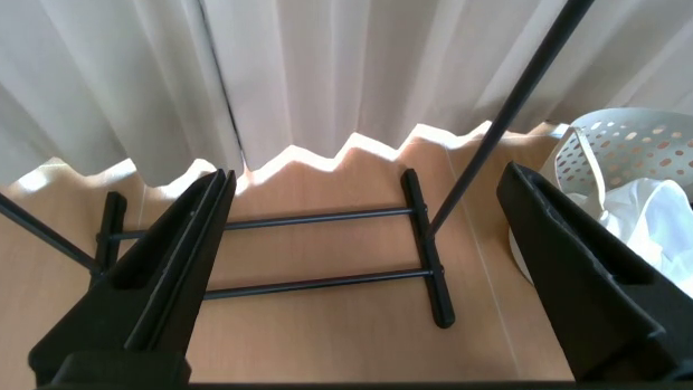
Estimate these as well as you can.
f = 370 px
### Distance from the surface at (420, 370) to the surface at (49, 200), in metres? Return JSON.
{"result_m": 0.981}

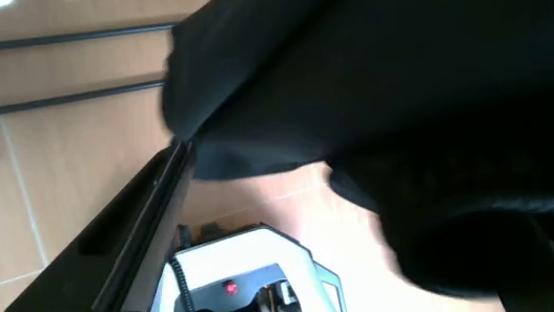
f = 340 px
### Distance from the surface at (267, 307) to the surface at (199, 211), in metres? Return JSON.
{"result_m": 0.353}

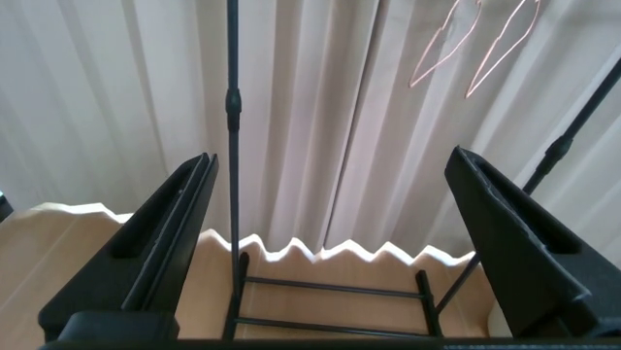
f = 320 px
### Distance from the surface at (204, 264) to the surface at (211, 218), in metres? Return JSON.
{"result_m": 0.191}

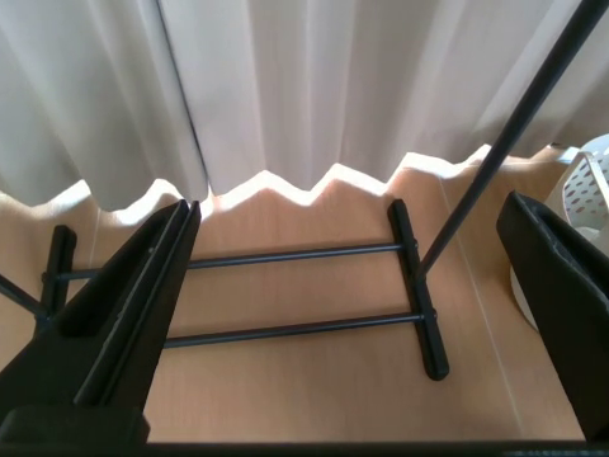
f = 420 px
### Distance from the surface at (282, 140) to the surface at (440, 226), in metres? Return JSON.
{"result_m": 0.429}

